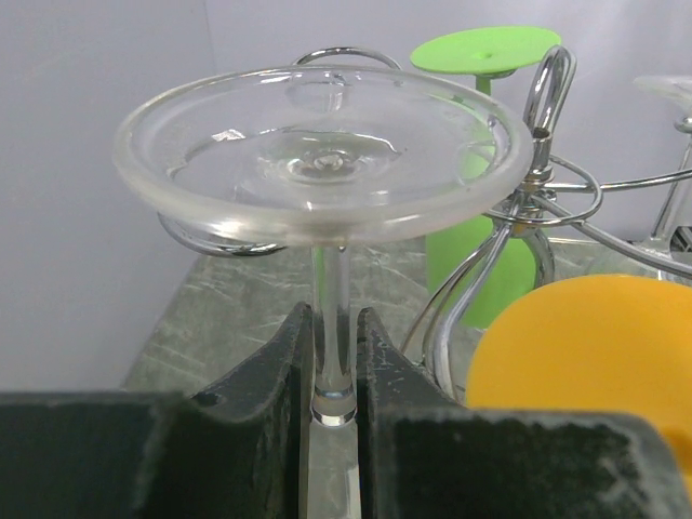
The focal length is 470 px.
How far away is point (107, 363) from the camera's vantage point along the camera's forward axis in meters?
0.465

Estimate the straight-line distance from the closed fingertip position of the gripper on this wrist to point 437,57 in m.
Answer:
0.153

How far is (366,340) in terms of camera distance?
112mm

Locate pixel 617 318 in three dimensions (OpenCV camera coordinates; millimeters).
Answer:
(57, 12, 95)

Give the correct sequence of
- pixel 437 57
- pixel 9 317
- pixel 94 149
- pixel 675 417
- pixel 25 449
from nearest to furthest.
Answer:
1. pixel 25 449
2. pixel 675 417
3. pixel 437 57
4. pixel 9 317
5. pixel 94 149

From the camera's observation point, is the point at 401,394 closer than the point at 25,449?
No

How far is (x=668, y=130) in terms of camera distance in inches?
24.20

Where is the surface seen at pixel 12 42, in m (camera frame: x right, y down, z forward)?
(-0.229, -0.149, 0.326)

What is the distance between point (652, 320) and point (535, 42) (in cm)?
18.3

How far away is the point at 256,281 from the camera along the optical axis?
1.977 ft

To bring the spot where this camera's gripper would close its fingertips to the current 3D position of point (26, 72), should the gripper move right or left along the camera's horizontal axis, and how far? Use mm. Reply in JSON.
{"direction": "left", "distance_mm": 227}

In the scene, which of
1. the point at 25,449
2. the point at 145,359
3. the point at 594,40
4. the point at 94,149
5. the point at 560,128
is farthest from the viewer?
the point at 560,128

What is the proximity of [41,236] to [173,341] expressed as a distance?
0.198m

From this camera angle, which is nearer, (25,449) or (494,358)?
(25,449)

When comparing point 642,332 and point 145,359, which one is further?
point 145,359

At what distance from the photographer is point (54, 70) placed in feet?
1.201

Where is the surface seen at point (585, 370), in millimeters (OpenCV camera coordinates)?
(46, 21, 87)

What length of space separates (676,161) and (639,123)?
0.289 ft

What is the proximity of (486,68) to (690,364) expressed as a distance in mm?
167

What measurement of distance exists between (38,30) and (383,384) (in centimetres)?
39.8

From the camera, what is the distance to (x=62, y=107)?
0.376 meters

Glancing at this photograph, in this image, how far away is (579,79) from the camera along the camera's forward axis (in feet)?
1.929

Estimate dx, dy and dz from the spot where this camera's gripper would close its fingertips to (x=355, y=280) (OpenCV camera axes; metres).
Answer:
(0.014, 0.009, 0.455)

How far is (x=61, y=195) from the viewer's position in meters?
0.385

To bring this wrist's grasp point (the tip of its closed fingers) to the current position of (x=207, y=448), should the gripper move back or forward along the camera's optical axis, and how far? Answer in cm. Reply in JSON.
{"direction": "back", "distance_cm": 10.6}

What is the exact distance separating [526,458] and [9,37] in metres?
0.413

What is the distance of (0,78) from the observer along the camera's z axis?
1.049 ft
